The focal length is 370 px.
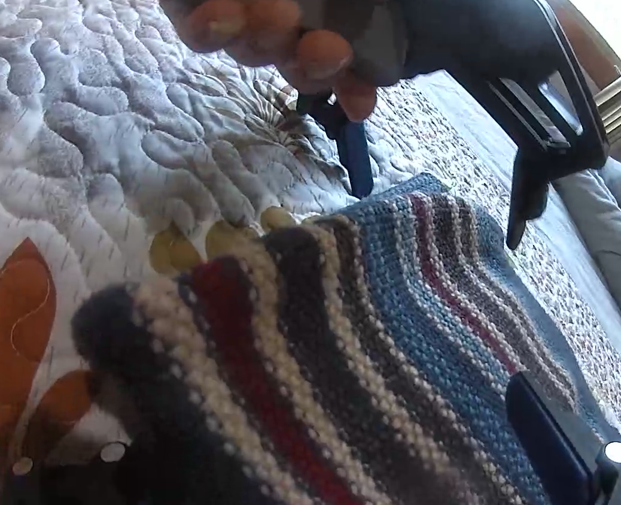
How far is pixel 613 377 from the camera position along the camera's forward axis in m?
0.343

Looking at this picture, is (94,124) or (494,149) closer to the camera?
(94,124)

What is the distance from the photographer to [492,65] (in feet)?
0.375

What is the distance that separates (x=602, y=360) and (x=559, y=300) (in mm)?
122

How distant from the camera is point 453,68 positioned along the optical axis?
124mm

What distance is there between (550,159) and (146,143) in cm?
17.2

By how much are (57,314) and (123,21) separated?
0.169 meters

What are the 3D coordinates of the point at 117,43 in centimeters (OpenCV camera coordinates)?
(-10.7, -11.1, 15.3)

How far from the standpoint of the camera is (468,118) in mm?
534

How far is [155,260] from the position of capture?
126 mm

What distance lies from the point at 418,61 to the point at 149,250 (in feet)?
0.390

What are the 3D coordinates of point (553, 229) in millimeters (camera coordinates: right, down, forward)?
(394, -44, 507)

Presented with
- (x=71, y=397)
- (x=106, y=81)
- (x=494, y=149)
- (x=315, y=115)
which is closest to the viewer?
(x=71, y=397)

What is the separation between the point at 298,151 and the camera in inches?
8.20

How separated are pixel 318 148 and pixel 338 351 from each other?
146mm

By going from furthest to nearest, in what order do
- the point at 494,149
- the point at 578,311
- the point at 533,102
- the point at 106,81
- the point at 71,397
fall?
the point at 494,149 → the point at 578,311 → the point at 106,81 → the point at 533,102 → the point at 71,397

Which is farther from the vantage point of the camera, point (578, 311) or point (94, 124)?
point (578, 311)

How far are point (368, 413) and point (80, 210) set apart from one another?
0.400ft

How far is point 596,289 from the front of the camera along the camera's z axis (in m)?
0.512

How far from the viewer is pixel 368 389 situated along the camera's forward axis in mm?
112

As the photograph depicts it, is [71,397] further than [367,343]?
No

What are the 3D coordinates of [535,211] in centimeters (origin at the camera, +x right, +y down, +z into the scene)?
(10.4, -2.1, 14.8)

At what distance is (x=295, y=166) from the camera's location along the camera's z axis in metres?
0.199
